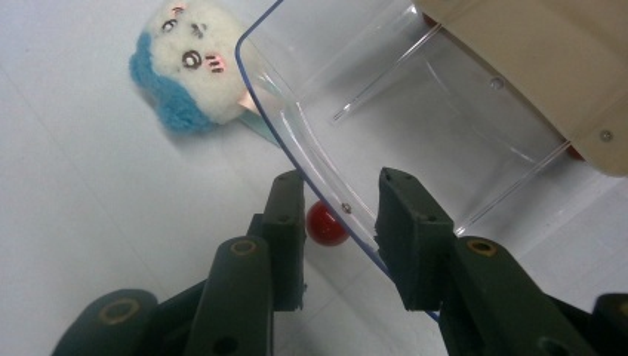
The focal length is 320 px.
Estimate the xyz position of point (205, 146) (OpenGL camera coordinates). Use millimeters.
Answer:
(-53, 15, -158)

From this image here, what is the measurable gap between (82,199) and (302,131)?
11.1cm

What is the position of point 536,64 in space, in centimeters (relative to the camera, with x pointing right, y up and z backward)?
(10.0, 5.0, -14.3)

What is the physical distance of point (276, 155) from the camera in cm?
15.6

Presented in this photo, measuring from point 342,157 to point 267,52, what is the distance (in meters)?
0.070

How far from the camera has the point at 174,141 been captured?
159 millimetres

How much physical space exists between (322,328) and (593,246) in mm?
125

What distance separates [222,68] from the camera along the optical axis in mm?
134

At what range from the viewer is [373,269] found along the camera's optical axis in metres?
0.142

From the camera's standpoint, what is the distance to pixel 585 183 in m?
0.149

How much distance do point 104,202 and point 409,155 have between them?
148 mm

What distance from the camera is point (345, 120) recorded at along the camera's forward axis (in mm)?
159

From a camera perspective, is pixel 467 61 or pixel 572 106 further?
pixel 467 61

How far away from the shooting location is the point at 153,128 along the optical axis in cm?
16.1

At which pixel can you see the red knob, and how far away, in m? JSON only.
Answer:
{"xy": [326, 223], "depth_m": 0.092}

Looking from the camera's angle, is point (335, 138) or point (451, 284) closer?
point (451, 284)

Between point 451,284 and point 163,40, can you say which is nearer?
point 451,284

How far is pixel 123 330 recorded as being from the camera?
0.166 ft
